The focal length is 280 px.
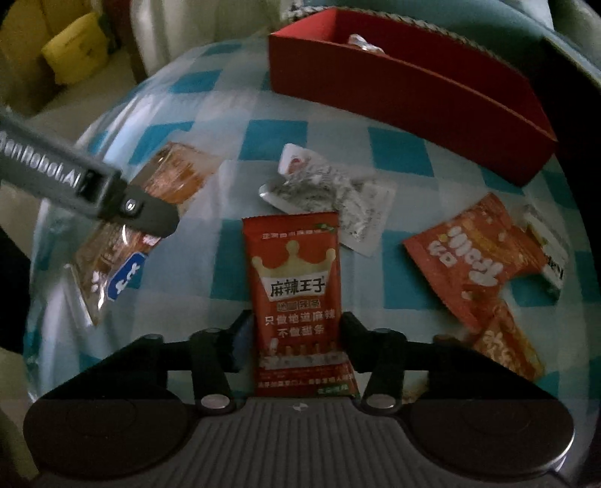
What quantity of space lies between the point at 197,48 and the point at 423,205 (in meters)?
0.411

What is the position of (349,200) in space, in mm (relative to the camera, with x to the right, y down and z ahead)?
(34, -35, 186)

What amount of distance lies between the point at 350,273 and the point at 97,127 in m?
0.342

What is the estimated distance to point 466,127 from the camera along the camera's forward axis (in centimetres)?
19.9

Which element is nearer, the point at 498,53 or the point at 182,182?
the point at 182,182

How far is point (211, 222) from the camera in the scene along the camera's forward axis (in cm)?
18.8

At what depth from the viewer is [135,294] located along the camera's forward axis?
0.164 meters

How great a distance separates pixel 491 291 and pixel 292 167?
162 mm

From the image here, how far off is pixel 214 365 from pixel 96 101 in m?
1.315

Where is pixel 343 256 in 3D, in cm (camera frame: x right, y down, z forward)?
(2.8, 0.3, 17.8)

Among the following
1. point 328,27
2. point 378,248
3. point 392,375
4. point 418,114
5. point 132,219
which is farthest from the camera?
point 328,27

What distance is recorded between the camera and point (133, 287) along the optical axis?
16.7 cm

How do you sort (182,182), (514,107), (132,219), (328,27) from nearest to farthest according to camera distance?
1. (132,219)
2. (182,182)
3. (514,107)
4. (328,27)

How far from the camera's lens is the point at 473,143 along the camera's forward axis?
0.208m

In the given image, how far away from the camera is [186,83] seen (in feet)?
0.901

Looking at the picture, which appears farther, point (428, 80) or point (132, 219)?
point (428, 80)

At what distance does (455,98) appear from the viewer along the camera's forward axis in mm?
182

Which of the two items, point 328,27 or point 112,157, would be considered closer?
point 112,157

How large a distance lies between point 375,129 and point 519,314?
0.660 ft

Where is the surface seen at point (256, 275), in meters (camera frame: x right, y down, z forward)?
(-0.021, 0.011, 0.134)

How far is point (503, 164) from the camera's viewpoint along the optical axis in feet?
0.669

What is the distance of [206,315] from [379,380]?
0.127m

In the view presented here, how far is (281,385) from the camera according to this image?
0.408 feet
